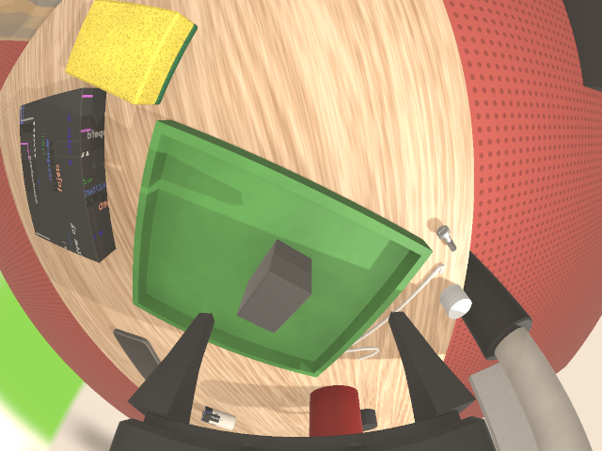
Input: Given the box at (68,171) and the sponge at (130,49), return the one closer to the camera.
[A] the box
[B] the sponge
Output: [B] the sponge
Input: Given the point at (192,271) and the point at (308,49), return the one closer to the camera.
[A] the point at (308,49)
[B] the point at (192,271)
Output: [A] the point at (308,49)
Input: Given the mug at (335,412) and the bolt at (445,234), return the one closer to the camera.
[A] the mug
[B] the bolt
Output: [B] the bolt
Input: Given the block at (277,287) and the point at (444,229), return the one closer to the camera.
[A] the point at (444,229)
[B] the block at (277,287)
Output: [B] the block at (277,287)
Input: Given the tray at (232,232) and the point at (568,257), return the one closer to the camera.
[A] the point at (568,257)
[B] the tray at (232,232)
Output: [B] the tray at (232,232)
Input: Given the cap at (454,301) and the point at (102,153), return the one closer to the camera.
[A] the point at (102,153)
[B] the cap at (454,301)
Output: [A] the point at (102,153)
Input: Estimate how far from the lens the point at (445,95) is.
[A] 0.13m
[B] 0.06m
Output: [A] 0.13m
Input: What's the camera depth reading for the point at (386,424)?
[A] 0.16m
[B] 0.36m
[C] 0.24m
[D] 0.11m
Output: [B] 0.36m
